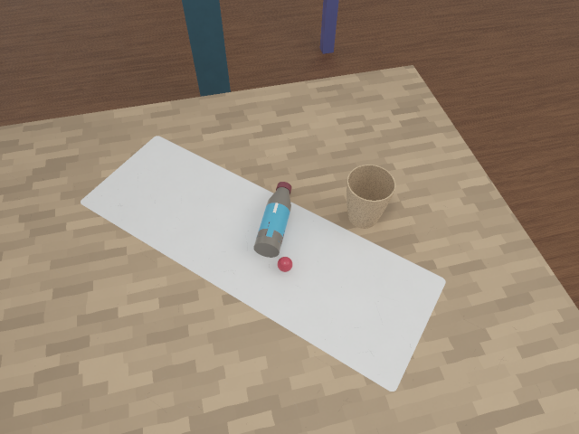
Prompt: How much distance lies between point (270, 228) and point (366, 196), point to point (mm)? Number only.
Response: 211

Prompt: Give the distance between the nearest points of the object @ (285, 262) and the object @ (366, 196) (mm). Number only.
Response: 145

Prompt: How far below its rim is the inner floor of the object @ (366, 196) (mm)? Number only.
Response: 101

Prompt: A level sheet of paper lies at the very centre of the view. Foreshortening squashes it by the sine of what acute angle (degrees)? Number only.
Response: 54

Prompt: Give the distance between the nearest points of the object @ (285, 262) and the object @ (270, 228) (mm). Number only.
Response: 8

